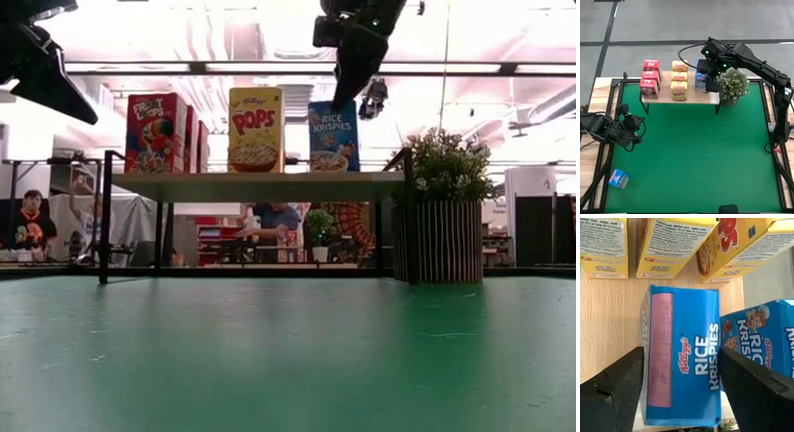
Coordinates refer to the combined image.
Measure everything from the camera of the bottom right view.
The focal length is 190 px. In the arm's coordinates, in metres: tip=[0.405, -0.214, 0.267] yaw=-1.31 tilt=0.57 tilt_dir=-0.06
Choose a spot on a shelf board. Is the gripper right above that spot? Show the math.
Shelf board: pixel (607, 325)
Where the gripper would land: (686, 357)
Gap right in the image ≈ -0.057 m
Gap up in the image ≈ 0.035 m
Image right, in the arm's axes = (cos(yaw), sin(yaw)) = (cos(-1.31), sin(-1.31)) = (0.258, -0.966)
Image up, in the arm's axes = (-sin(yaw), cos(yaw)) = (0.966, 0.258)
Move = gap right * image right + gap up * image up = -0.057 * (0.258, -0.966) + 0.035 * (0.966, 0.258) = (0.019, 0.064) m
Target = tip + move = (0.405, -0.214) + (0.019, 0.064) = (0.424, -0.150) m
Distance to move = sqrt(0.019^2 + 0.064^2) = 0.067 m
Lined up (within 0.02 m)? 0.067 >= 0.02, so no
